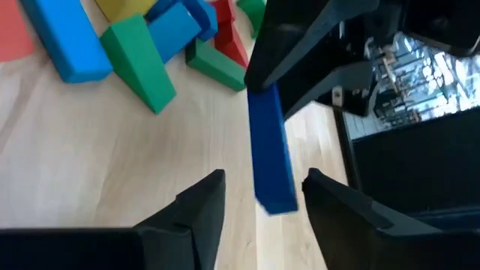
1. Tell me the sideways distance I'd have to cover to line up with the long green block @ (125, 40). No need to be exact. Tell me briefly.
From here, 3 inches to the left.
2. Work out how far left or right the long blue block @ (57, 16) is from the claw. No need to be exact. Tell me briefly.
Maybe 4 inches to the left.
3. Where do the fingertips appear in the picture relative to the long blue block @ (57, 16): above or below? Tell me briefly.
In the picture, the fingertips are below the long blue block @ (57, 16).
